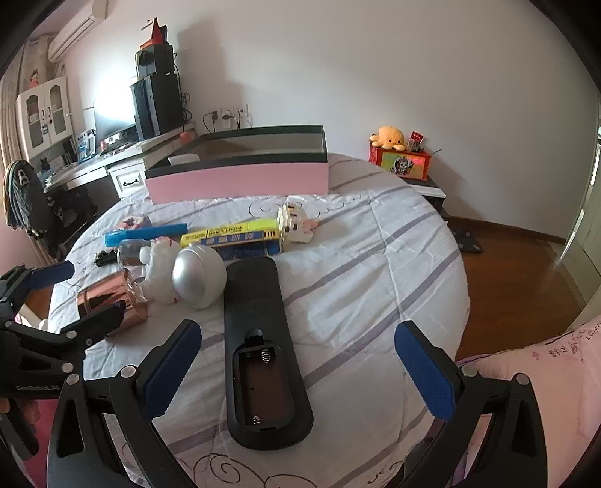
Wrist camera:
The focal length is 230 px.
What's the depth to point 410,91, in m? 0.953 m
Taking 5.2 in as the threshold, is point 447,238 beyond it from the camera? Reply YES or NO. YES
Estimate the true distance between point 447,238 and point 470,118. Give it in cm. 146.9 cm
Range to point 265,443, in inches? 3.3 in
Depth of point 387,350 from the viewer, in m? 0.130 m
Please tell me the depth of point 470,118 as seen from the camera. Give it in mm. 947 mm
